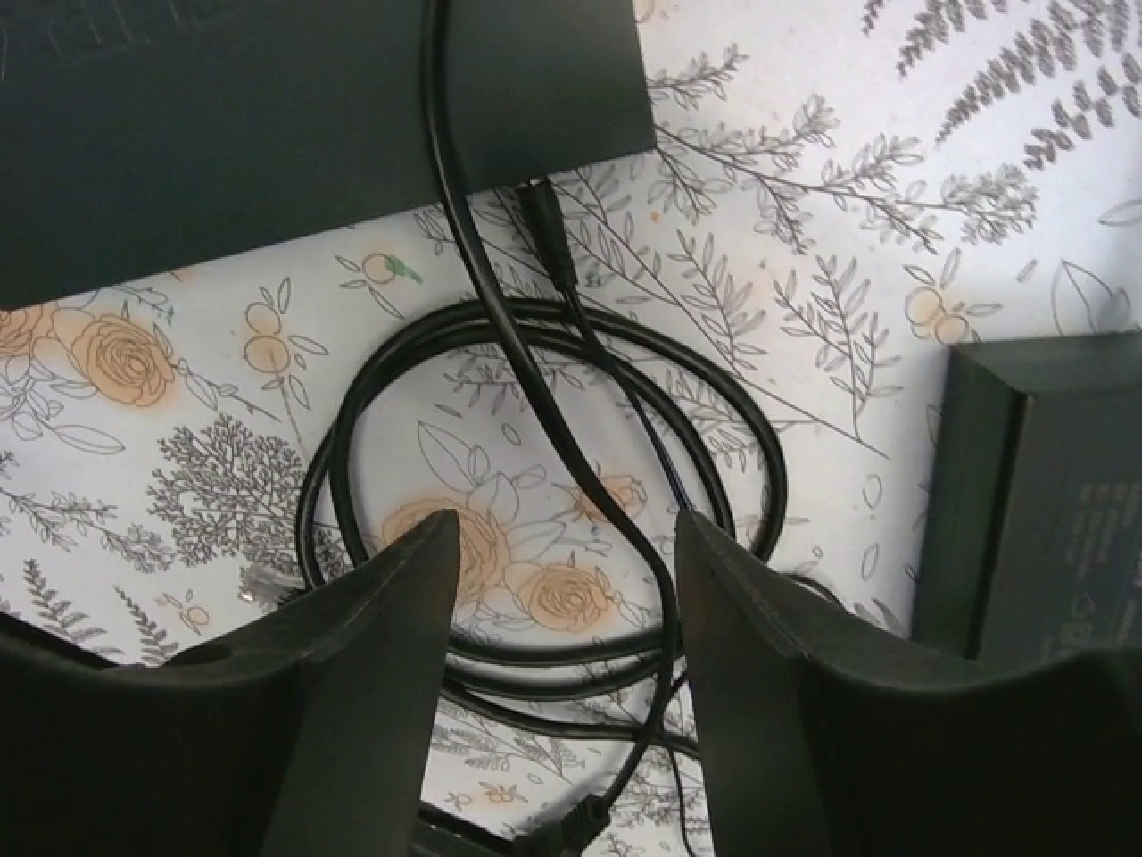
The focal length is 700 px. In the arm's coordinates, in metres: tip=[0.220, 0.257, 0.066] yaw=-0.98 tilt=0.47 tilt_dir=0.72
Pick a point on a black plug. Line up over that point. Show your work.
Black plug: at (561, 831)
Spot straight below the gripper: (579, 430)
Error right in the picture ≈ -0.005 m
Error up in the picture ≈ -0.160 m
Picture right, in the arm's axes = (cos(yaw), sin(yaw)) = (cos(-0.98), sin(-0.98)) = (0.557, -0.830)
Picture up, in the arm's axes = (-sin(yaw), cos(yaw)) = (0.830, 0.557)
Move = error right × picture right + error up × picture up = -0.005 × (0.557, -0.830) + (-0.160) × (0.830, 0.557) = (-0.136, -0.085) m
Goal = tip + move = (0.220, 0.257) + (-0.136, -0.085) = (0.084, 0.172) m
Distance to move = √((-0.136)² + (-0.085)²) = 0.160 m
Lined up to begin with (within 0.02 m)? 0.160 ≥ 0.02, so no
